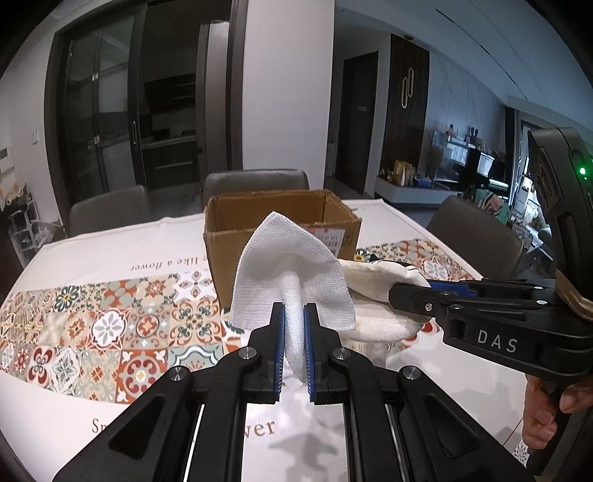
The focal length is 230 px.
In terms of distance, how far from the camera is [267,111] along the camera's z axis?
1.22 meters

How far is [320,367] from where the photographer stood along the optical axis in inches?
2.86

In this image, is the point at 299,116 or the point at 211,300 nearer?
the point at 211,300

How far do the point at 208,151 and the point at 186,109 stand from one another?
206.5 cm

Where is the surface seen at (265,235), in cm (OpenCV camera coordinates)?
(-1.4, -0.8, 10.9)

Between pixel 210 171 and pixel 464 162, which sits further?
pixel 464 162

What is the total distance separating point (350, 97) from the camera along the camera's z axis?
2768 mm

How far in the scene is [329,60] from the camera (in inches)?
43.08

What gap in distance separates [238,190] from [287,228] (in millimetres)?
674

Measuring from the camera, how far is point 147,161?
103.63 inches

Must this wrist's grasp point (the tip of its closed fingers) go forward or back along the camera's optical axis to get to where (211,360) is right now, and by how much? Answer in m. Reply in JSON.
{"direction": "forward", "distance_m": 0.154}

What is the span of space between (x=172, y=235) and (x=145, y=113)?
3.33 m

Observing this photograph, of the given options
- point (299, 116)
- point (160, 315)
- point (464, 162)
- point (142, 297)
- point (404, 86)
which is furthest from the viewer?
point (464, 162)

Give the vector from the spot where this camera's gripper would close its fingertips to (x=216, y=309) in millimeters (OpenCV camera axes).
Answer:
(-132, 64, 236)

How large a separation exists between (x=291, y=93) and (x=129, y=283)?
137.2 centimetres

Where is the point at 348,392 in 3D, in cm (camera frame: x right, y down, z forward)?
(1.7, 4.4, 6.1)

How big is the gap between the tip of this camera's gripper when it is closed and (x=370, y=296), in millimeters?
54

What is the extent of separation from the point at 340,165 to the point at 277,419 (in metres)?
3.73

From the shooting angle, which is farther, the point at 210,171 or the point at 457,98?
the point at 457,98

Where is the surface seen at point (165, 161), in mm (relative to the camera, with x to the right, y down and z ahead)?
(-1859, -1304, 2727)

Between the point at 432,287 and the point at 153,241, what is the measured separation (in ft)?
2.05

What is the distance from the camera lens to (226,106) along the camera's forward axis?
1.20m

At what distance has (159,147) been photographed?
2586mm

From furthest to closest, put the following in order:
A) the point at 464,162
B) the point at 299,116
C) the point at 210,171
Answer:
the point at 464,162 → the point at 210,171 → the point at 299,116

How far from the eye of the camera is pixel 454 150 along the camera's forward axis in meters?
2.54

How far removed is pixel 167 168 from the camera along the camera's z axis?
2789mm

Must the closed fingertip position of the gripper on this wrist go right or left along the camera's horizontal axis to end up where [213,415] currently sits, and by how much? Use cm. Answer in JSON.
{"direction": "left", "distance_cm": 2.2}
